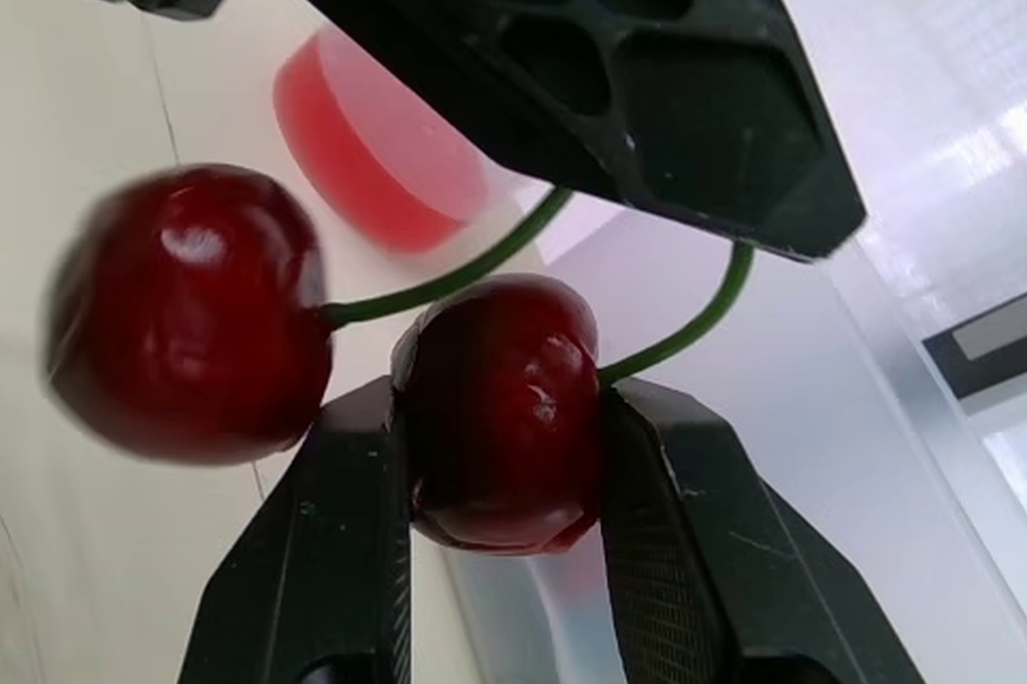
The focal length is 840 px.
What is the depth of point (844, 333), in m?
0.316
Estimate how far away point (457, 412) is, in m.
0.087
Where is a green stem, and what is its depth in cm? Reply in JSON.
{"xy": [339, 314], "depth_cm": 9.7}
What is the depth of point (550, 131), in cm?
6.6
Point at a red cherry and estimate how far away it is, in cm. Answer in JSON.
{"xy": [188, 331], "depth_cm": 8.2}
